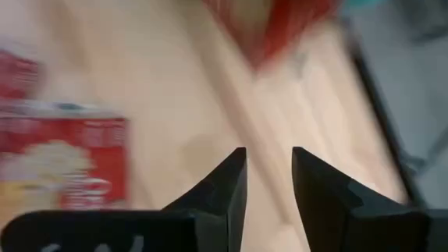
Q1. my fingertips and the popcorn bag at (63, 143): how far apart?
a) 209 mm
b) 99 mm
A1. a

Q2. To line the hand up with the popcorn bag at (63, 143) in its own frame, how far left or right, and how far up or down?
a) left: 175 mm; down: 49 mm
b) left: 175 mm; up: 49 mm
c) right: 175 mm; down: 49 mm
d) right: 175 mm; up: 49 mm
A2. a

